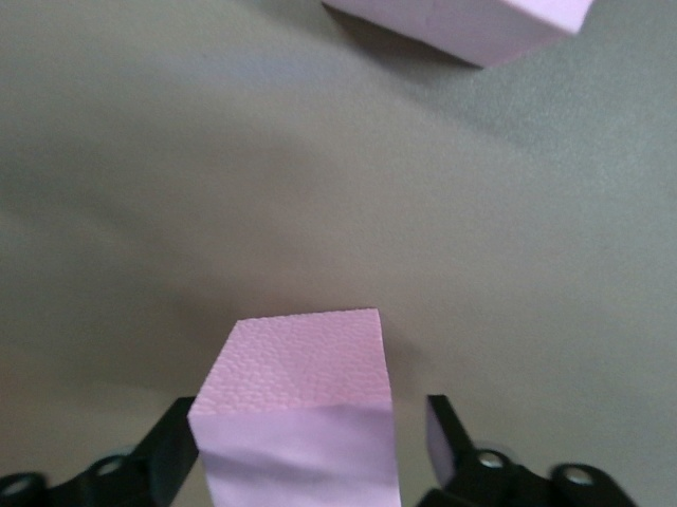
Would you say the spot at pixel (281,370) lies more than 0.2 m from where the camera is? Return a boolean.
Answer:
False
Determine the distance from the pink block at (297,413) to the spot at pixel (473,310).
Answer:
Looks like 0.090 m.
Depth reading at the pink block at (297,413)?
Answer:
The depth is 0.114 m.
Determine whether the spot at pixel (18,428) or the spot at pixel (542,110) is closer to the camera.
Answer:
Going with the spot at pixel (542,110).
